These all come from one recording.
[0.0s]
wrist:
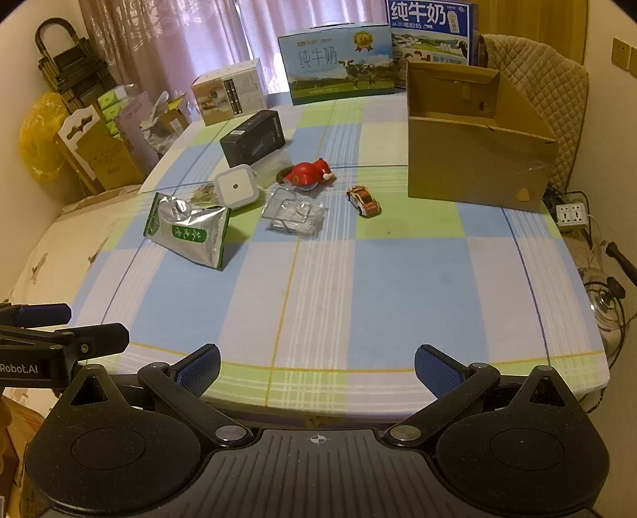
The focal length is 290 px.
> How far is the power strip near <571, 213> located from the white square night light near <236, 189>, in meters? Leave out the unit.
0.930
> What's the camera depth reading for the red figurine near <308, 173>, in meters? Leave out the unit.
0.435
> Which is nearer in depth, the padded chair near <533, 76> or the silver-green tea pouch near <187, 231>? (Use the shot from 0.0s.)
silver-green tea pouch
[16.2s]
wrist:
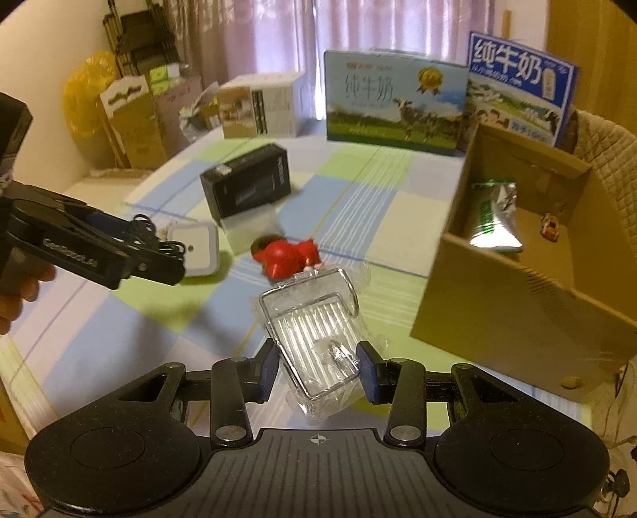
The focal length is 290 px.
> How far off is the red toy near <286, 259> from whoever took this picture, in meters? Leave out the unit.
0.317
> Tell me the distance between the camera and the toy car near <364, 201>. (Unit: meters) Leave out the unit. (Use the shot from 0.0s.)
0.399
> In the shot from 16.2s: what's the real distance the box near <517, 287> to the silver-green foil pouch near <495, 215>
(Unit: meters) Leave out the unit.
0.214
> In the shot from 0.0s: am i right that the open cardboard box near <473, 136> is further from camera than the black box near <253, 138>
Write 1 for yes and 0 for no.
0
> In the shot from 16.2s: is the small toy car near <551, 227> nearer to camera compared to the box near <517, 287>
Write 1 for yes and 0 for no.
0
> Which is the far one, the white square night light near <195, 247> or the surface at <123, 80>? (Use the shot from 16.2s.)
surface at <123, 80>
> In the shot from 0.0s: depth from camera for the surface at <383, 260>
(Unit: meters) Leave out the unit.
0.355
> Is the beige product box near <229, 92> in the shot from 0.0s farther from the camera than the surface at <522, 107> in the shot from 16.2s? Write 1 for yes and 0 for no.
1
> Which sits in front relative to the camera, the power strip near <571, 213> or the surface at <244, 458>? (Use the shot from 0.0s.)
surface at <244, 458>
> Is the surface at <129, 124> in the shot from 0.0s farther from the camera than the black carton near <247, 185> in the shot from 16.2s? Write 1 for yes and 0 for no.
1
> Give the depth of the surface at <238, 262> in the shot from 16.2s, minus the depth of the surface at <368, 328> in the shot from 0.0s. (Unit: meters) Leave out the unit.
0.064
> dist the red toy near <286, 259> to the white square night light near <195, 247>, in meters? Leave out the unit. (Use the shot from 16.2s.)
0.114
